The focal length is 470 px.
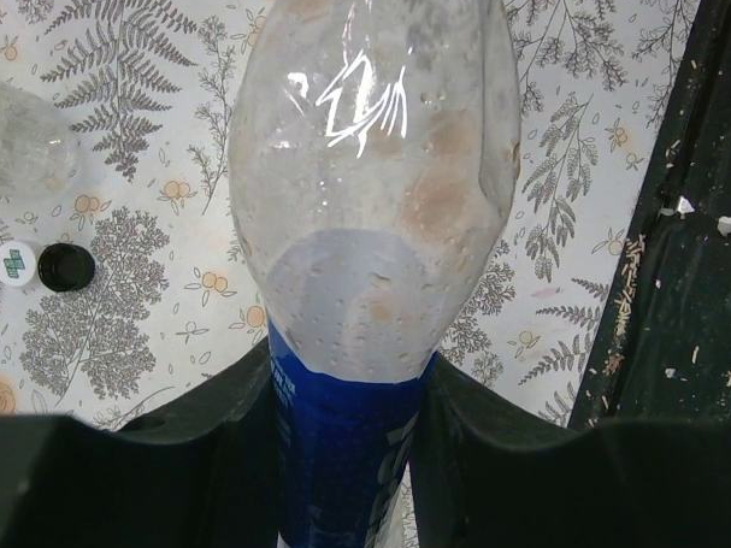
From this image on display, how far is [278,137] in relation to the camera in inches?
2.96

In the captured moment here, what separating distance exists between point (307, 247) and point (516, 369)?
0.766 feet

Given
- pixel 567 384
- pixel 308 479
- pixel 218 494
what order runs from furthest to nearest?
1. pixel 567 384
2. pixel 308 479
3. pixel 218 494

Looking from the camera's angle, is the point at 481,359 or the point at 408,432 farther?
the point at 481,359

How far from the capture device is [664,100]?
0.900 feet

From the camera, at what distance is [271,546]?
0.331 feet

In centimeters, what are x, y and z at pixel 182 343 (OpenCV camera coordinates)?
(-11.4, 4.3, 28.9)

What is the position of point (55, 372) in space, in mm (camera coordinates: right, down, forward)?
(-198, 63, 294)

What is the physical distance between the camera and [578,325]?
0.277 m

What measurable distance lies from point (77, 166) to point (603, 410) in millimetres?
361

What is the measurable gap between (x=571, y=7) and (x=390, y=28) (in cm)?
26.4

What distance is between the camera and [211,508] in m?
0.059

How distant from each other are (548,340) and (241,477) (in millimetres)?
240

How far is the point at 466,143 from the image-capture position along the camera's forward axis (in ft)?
0.241

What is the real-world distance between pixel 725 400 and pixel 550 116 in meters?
0.194

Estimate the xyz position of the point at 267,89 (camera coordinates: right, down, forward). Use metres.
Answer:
(-0.016, -0.030, 0.076)

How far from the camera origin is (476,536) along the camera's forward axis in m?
0.063

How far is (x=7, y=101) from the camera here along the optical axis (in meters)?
0.255

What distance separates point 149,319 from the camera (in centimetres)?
29.0

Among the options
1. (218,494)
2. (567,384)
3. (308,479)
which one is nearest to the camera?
(218,494)

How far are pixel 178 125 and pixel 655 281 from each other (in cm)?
30.3

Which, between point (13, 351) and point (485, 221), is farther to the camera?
point (13, 351)

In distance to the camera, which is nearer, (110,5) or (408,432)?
(408,432)
